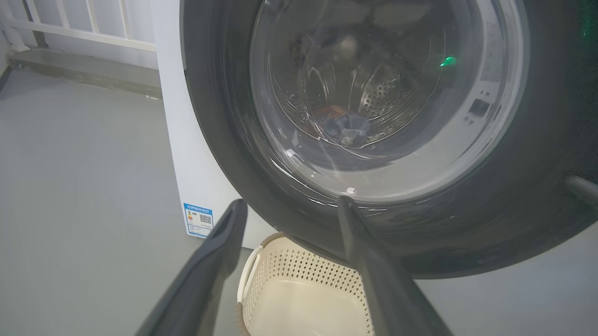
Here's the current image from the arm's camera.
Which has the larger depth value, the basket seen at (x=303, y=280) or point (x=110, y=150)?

Point (x=110, y=150) is farther.

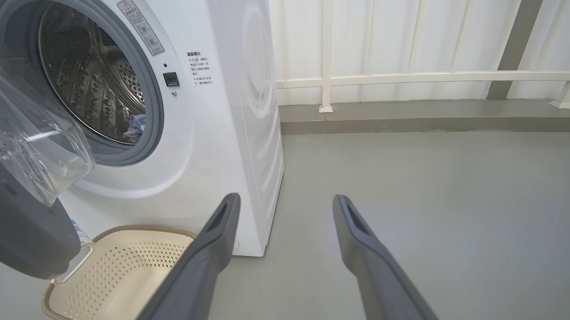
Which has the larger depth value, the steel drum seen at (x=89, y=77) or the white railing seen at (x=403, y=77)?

The white railing is farther.

